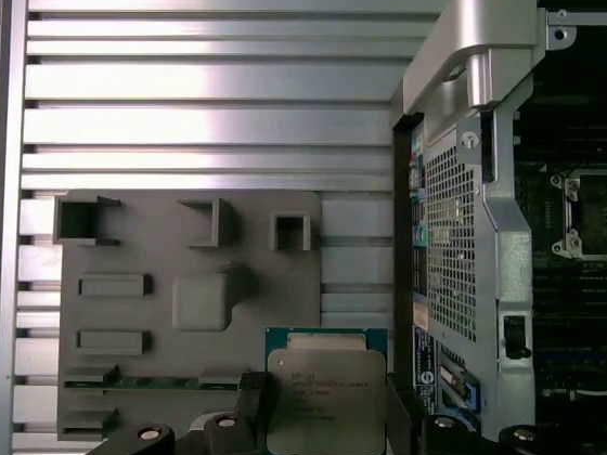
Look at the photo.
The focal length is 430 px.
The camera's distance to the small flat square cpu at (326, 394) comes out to 15.2 centimeters.
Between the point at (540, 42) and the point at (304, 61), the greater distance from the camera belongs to the point at (304, 61).
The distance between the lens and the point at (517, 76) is 20.6 centimeters.
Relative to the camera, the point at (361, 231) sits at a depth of 37.1 centimeters.
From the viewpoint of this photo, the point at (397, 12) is 37.7 centimeters away.
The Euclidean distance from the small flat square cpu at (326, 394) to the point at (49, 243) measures 31.9 centimeters.
